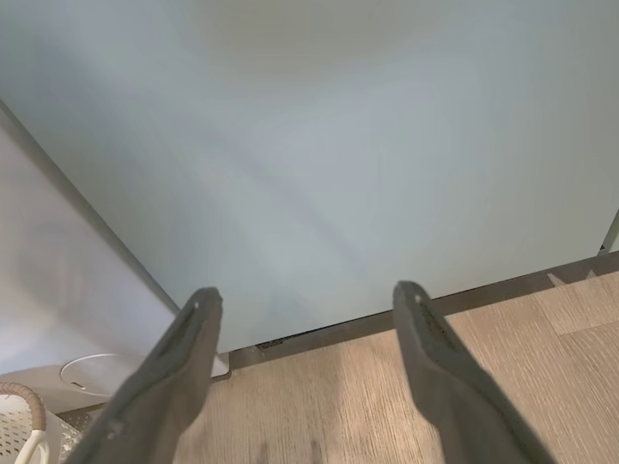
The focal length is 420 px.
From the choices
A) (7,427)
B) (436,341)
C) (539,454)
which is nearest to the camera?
(539,454)

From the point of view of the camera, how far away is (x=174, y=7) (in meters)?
0.202

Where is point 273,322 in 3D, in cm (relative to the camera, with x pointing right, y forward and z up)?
(-3.7, 41.9, -9.1)

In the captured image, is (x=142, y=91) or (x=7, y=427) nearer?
(x=142, y=91)

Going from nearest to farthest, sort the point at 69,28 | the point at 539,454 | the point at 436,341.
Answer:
1. the point at 539,454
2. the point at 436,341
3. the point at 69,28

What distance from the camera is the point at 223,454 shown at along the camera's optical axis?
453mm

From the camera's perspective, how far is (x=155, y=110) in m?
0.237

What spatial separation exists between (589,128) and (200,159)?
27.5 cm

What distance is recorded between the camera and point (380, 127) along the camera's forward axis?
271 millimetres

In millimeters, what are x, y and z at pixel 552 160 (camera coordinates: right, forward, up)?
(184, 319, 54)

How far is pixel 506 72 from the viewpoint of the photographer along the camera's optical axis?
25.8cm

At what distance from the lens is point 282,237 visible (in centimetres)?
33.0

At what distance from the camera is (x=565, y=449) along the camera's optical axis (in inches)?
15.22

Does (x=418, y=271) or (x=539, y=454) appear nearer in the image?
(x=539, y=454)

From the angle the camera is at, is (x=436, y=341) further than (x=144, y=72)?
No

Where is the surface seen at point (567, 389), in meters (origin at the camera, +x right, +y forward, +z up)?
(0.265, 0.424, -0.163)

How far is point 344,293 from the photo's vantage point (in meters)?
0.400

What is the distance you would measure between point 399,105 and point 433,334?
0.203 metres

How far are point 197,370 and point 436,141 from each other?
0.247m

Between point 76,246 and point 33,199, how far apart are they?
4.9cm

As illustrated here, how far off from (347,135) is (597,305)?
1.317 ft

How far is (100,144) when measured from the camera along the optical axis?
247mm

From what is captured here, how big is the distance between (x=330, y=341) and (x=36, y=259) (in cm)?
33.3
